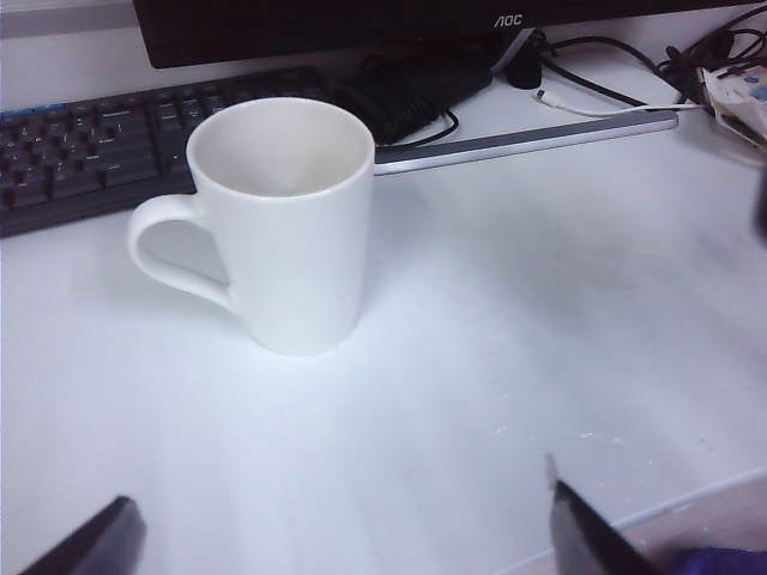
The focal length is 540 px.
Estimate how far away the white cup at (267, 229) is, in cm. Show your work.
Actual size ≈ 12.6 cm
Edges: (221, 305), (340, 110)
Size in pixels = sqrt((340 - 221)^2 + (305 - 110)^2) = 228 px
Distance from the camera = focal length * actual size / size in pixels = 540 * 12.6 / 228 = 29.8 cm
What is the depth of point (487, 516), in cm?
26.7
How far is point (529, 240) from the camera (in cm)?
40.2
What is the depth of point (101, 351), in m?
0.319
